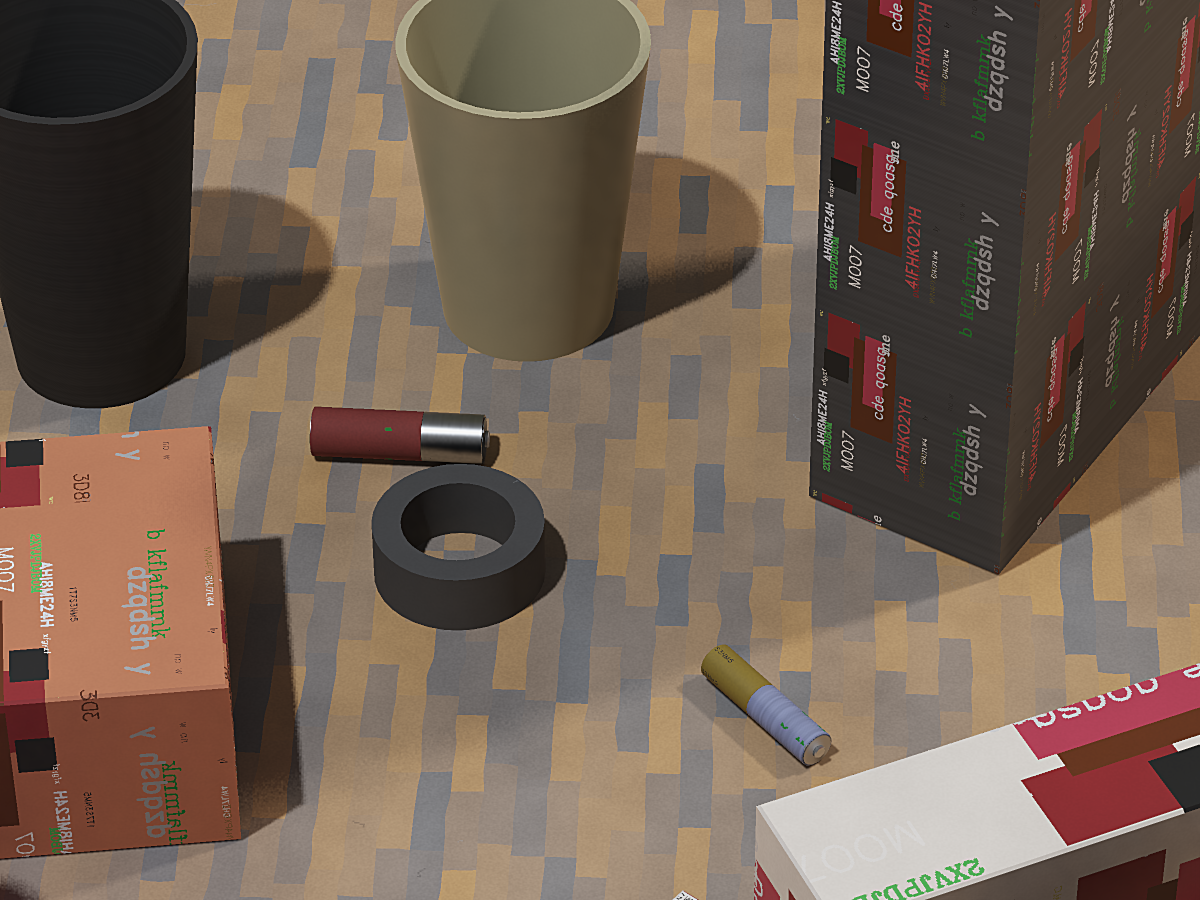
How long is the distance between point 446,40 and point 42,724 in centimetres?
26.9

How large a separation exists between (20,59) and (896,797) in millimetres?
350

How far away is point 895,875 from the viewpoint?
113.7 cm

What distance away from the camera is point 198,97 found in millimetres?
1444

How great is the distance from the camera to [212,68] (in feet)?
4.78

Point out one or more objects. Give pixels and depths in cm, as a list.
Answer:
- battery (766, 704): 122.3 cm

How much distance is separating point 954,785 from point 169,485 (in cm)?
22.8

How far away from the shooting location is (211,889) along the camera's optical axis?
46.69 inches

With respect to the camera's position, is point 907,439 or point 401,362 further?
point 401,362

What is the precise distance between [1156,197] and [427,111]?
207mm

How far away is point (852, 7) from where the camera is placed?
1.18 metres

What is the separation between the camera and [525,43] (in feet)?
4.39

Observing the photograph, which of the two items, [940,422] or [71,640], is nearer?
[71,640]

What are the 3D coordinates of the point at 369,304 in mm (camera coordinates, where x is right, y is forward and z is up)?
(-69, 1366, 44)

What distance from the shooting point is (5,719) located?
1.16m

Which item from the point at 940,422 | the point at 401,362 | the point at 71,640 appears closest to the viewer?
the point at 71,640

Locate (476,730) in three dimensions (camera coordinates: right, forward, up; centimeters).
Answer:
(-3.3, 123.0, -7.6)

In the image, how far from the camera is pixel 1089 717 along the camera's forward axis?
1.18 meters
